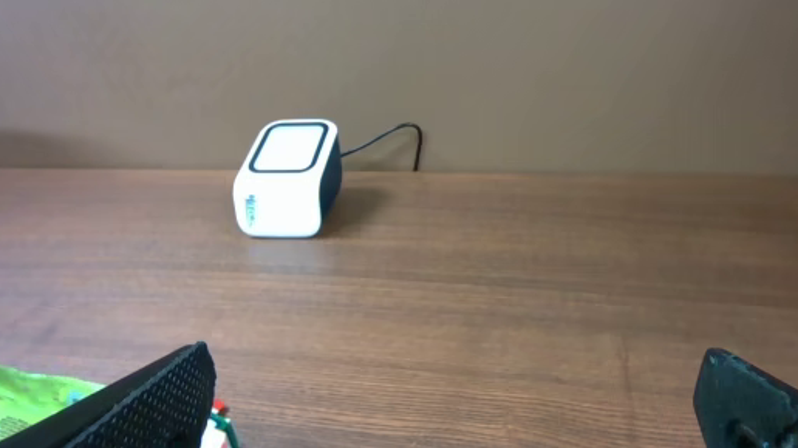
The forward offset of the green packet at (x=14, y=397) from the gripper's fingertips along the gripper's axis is 6 in.
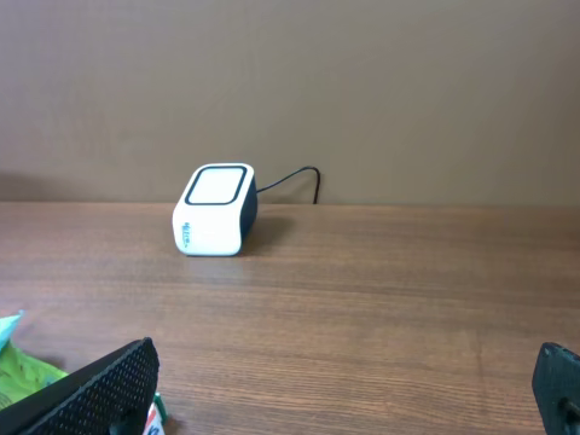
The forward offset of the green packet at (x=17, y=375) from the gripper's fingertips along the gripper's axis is 6 in.
